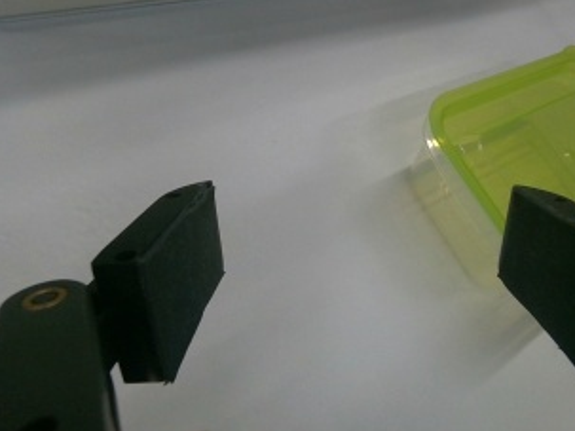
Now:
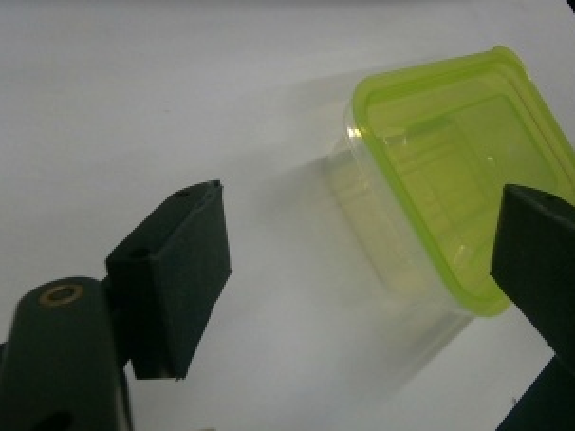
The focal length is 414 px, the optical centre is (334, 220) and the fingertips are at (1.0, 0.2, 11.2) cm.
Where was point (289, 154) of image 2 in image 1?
[375, 168]
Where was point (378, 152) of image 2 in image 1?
[456, 159]
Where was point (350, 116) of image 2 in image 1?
[428, 129]
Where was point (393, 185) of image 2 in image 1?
[473, 187]
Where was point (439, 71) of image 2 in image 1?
[510, 79]
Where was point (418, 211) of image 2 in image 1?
[498, 210]
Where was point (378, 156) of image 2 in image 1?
[456, 163]
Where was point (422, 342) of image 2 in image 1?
[509, 334]
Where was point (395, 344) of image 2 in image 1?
[483, 335]
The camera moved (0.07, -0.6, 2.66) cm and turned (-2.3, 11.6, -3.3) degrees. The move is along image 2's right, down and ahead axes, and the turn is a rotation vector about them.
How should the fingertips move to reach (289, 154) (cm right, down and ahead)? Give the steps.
In image 1: (375, 168)
Lens distortion: small
Without the rotation = (375, 168) rotated by (2.3, -11.6, 3.3) degrees = (294, 151)
Parallax in x = 294 - 289 = 5 px, too small to triangulate
Estimated depth ≈ 20.0 cm
Right of the camera = (x - centre x) * depth / focal length = (289 - 334) * 20.0 / 414 = -2.2 cm
Down from the camera = (y - centre y) * depth / focal length = (154 - 220) * 20.0 / 414 = -3.2 cm
From the fingertips = (right, down, depth) - fingertips = (-2.2, -3.2, 20.0) - (1.0, 0.2, 11.2) = (-3.2, -3.4, 8.8) cm
Would closing now pinch that exact spot? no
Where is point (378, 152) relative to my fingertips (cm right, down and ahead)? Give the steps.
In image 1: (456, 159)
Lens distortion: small
Without the rotation = (456, 159) rotated by (2.3, -11.6, 3.3) degrees = (373, 149)
Parallax in x = 373 - 378 = -5 px, too small to triangulate
Estimated depth ≈ 16.2 cm
Right of the camera = (x - centre x) * depth / focal length = (378 - 334) * 16.2 / 414 = 1.7 cm
Down from the camera = (y - centre y) * depth / focal length = (152 - 220) * 16.2 / 414 = -2.7 cm
From the fingertips = (right, down, depth) - fingertips = (1.7, -2.7, 16.2) - (1.0, 0.2, 11.2) = (0.7, -2.9, 5.0) cm
Would closing now pinch that exact spot? no
